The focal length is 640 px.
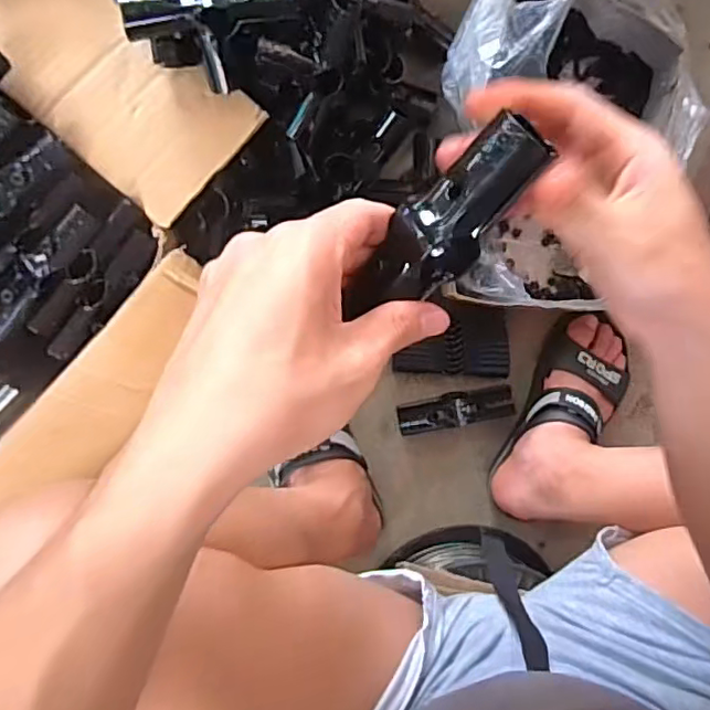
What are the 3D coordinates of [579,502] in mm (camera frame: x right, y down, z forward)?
(223, 145, 601)

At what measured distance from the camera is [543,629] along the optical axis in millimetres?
503

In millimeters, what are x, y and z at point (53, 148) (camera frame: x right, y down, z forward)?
(-237, -169, 556)

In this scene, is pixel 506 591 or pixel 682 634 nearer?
pixel 682 634

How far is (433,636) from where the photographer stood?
1.677 ft

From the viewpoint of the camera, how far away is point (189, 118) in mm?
577

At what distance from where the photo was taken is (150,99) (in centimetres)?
57.5

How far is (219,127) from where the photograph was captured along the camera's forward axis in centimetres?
57.8

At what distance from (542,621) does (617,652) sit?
0.06 meters

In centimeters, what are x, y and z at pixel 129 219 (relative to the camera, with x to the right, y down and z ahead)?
(-18.4, -11.6, 57.2)

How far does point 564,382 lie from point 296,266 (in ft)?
1.64

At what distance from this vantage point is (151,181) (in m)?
0.58

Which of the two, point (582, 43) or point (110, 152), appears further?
point (582, 43)

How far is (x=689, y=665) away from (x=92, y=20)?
71.2 centimetres

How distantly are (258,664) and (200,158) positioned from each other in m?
0.41

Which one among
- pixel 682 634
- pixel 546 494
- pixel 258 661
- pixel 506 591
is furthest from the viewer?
pixel 546 494

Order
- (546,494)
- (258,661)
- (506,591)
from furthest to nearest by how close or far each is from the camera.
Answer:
(546,494) > (506,591) > (258,661)

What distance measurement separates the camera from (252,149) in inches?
25.47

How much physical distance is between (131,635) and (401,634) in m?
0.32

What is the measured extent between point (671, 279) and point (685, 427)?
10.7 centimetres

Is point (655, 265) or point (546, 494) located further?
point (546, 494)

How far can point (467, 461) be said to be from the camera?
739 mm

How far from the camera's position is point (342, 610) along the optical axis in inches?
18.30
